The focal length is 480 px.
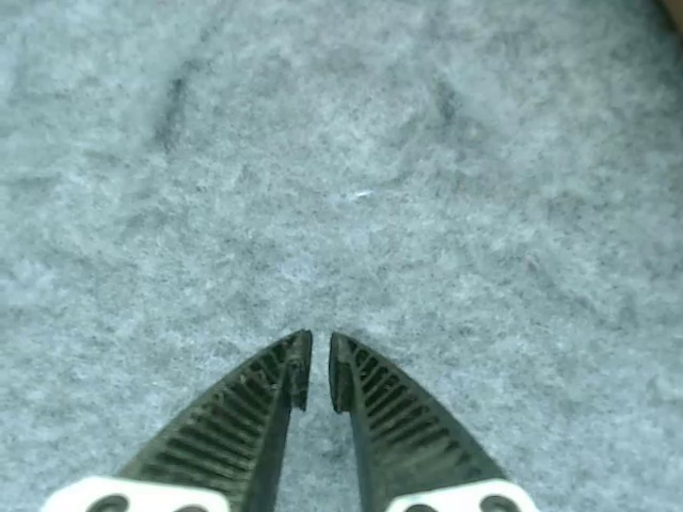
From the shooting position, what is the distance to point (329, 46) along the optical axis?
15.0 cm

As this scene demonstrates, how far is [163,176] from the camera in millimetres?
149

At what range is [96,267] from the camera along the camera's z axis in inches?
5.80

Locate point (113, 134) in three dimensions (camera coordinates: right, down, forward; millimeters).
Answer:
(-76, -39, 153)

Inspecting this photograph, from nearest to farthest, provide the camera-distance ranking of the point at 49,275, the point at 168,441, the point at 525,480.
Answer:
1. the point at 168,441
2. the point at 525,480
3. the point at 49,275

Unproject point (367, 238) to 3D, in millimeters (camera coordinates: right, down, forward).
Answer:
(4, -5, 140)

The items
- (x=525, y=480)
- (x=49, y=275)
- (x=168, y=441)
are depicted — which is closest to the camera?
(x=168, y=441)

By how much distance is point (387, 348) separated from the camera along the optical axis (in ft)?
0.444

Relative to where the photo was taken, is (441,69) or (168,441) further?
(441,69)

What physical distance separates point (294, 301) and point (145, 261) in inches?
1.86

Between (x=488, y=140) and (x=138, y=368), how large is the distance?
0.401ft

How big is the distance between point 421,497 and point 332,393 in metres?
0.049

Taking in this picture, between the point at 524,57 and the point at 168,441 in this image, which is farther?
the point at 524,57

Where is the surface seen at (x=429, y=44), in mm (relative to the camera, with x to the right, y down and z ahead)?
(23, -65, 147)

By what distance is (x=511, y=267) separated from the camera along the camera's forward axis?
0.135 metres

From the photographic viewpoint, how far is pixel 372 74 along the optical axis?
14.7 cm

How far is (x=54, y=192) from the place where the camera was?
152 millimetres

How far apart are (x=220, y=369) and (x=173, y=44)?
0.342 ft

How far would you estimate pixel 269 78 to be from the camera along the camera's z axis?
0.151 m

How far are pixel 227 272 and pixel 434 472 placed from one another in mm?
86

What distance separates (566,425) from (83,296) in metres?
0.143

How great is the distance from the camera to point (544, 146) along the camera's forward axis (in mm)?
139

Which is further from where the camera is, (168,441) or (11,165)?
(11,165)
